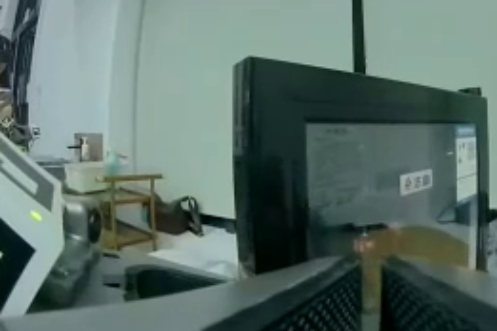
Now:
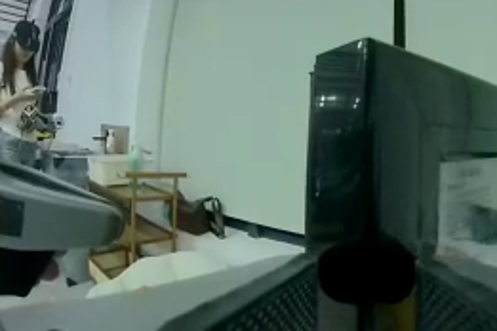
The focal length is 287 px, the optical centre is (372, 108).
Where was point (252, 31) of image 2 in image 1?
[218, 32]
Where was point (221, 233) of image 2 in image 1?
[199, 231]
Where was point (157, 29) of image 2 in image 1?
[125, 34]
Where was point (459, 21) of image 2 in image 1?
[414, 16]
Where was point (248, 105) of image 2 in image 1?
[218, 105]
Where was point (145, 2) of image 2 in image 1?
[112, 8]
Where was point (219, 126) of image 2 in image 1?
[191, 127]
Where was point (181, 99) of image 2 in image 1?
[153, 103]
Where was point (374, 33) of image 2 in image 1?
[334, 30]
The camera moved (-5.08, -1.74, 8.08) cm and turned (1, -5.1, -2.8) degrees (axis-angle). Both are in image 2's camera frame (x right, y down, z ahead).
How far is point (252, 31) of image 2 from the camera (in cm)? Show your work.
Same point in image 1: (218, 32)
Lens distortion: too large to triangulate
Depth by eye ~ 156.5 cm
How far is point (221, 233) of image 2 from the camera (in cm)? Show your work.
Same point in image 1: (199, 231)
Lens distortion: too large to triangulate
Depth by eye ~ 156.4 cm
